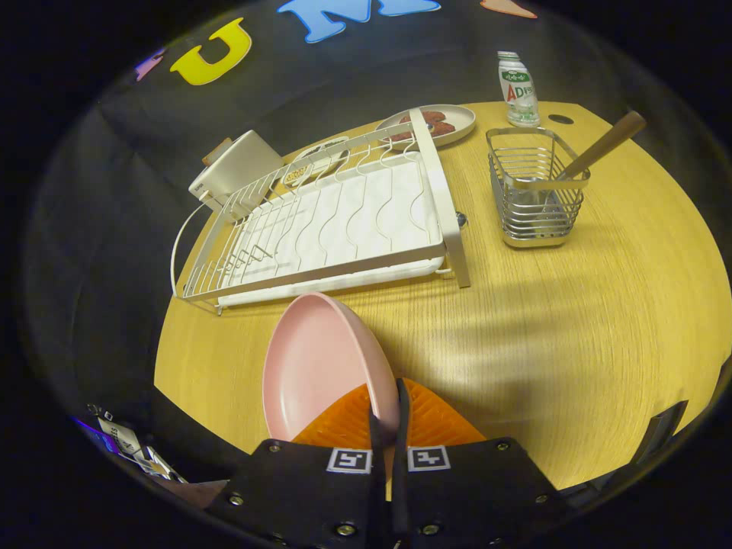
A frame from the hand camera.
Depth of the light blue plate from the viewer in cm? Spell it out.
Not in view.
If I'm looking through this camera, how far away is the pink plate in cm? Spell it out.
Twenty-one centimetres.
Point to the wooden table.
(580, 328)
